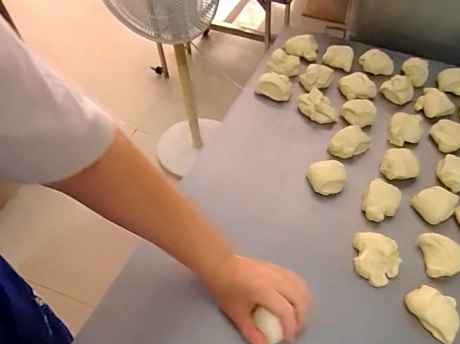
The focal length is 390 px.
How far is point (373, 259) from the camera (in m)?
0.53
